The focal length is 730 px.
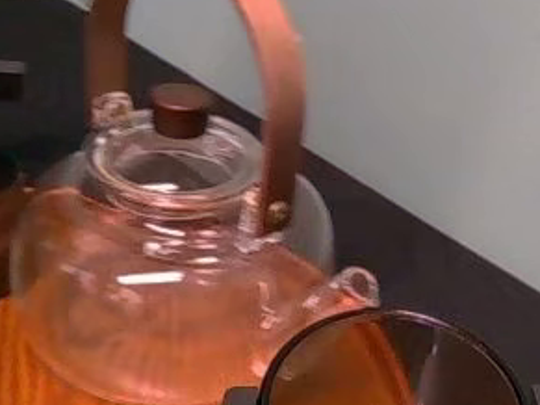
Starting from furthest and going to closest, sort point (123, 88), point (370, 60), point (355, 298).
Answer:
point (370, 60), point (123, 88), point (355, 298)

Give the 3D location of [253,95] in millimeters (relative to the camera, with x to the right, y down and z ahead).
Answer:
(-13, -90, 625)

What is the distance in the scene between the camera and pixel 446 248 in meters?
0.463

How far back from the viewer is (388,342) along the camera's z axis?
0.196 m

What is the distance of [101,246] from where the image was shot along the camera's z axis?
30.6cm

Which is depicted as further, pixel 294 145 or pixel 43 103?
pixel 43 103

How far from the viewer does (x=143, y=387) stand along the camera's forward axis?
30.7 cm

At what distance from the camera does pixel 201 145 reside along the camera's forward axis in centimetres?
31.9

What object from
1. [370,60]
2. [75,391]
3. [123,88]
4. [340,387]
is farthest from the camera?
[370,60]

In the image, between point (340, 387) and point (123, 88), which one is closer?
point (340, 387)

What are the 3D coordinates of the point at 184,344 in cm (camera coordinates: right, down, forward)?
(-3.3, 5.7, 30.0)

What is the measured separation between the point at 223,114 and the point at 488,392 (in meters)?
0.467

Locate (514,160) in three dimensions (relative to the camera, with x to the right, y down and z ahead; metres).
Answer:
(0.149, -0.025, 0.430)

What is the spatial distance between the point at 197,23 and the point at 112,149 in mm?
370

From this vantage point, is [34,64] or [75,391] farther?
[34,64]

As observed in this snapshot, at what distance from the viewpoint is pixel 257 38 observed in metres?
0.259

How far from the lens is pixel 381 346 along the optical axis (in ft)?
0.646

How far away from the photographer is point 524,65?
410mm

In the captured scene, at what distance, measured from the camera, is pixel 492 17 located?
42.1 cm

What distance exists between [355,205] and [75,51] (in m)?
0.358

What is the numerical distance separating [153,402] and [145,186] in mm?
89

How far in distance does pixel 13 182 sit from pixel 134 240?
0.099 metres
